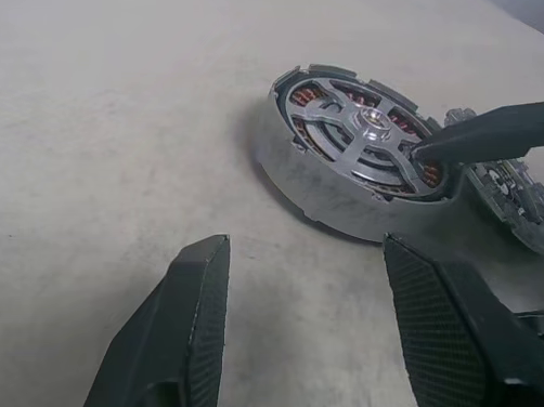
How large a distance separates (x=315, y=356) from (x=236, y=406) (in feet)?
0.096

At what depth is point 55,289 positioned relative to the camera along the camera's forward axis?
10.8 cm

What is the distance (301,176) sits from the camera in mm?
154

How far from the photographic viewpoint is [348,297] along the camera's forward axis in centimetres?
14.5

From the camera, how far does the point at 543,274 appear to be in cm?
20.1

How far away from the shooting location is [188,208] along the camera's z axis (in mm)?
144

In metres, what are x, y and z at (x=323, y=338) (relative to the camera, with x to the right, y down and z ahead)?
(0.016, 0.041, 0.129)

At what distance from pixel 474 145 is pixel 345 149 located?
0.055 metres

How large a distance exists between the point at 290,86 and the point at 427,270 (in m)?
0.121

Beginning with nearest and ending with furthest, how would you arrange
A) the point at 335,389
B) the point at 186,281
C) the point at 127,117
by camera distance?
1. the point at 186,281
2. the point at 335,389
3. the point at 127,117

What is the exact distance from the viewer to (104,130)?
0.153m

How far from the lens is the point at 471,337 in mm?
63

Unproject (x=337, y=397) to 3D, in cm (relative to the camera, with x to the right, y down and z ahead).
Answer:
(1.8, 5.4, 11.8)

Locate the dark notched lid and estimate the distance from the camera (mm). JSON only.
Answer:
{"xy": [515, 194], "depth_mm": 210}

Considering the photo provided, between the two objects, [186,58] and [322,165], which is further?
[186,58]

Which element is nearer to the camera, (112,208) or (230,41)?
(112,208)

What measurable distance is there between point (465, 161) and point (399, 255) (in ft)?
0.346

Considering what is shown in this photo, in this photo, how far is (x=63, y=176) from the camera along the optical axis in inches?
5.22
